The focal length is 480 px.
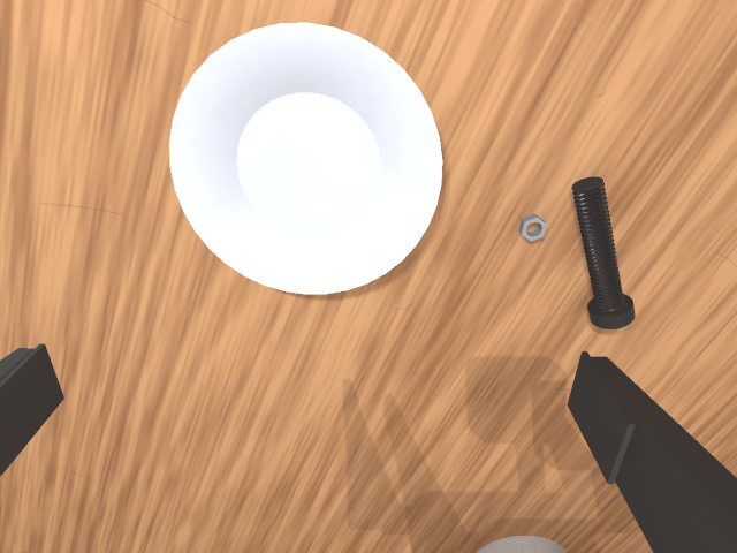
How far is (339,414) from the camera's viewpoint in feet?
1.129

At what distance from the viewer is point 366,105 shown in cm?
24.3

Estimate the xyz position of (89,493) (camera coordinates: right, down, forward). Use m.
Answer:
(-0.223, 0.173, 0.384)

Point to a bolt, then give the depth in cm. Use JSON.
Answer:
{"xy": [601, 257], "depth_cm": 26.7}

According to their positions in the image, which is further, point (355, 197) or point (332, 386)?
point (332, 386)

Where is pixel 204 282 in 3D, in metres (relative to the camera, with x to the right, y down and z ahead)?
(-0.101, 0.004, 0.298)

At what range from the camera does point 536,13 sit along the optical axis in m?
0.230

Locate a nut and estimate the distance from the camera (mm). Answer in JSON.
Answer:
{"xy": [537, 232], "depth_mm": 277}

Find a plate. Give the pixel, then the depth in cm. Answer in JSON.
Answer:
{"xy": [305, 158], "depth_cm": 25.9}

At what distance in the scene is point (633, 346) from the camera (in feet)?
1.034

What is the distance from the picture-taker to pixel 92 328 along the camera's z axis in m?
0.314

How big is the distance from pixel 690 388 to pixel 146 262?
0.367m

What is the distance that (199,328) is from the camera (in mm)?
313

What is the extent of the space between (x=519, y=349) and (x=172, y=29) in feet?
0.889

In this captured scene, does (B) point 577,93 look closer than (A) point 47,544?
Yes

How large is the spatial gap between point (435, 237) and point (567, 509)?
263 millimetres

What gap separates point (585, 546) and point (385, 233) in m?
0.335

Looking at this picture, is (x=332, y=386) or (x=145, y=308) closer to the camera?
(x=145, y=308)

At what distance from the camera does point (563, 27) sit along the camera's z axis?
0.233 meters

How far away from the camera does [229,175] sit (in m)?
0.261
